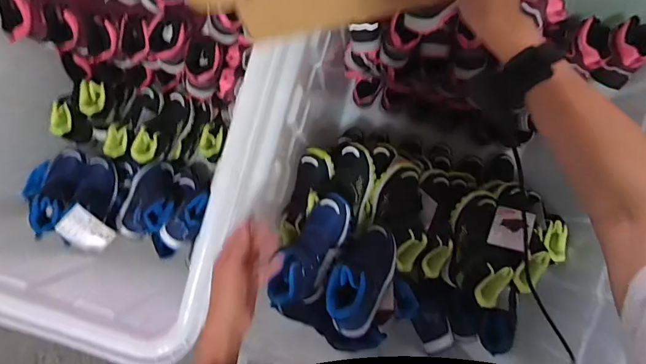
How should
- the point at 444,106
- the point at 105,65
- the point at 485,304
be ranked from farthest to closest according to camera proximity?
the point at 444,106, the point at 105,65, the point at 485,304

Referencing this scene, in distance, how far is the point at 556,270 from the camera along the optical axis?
3.270ft

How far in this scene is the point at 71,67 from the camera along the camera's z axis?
1111mm

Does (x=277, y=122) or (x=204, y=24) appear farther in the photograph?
(x=204, y=24)

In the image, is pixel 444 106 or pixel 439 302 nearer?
pixel 439 302

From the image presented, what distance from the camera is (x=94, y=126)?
1.157m

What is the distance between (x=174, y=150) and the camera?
1.222 m

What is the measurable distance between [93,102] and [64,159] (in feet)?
0.545

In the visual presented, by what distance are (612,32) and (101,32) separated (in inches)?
42.80

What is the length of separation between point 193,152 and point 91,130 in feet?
0.929

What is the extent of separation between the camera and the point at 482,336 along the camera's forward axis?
96.8 centimetres

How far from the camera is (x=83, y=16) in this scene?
938 millimetres

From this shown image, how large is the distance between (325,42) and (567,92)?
53.9cm

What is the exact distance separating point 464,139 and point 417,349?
2.081 feet

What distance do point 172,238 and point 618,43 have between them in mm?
1068

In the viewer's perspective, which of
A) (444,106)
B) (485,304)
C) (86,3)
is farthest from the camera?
(444,106)

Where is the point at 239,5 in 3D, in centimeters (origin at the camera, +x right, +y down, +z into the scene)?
(-9.0, -18.9, 45.6)

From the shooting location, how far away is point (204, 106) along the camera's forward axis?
129.2cm

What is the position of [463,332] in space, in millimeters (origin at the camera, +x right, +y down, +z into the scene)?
(326, 347, 980)

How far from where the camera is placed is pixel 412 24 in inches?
33.75

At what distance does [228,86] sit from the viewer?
0.987 meters

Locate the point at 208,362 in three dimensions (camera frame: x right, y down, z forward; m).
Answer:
(-0.121, 0.190, 0.447)

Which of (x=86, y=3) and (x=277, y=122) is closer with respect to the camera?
(x=277, y=122)
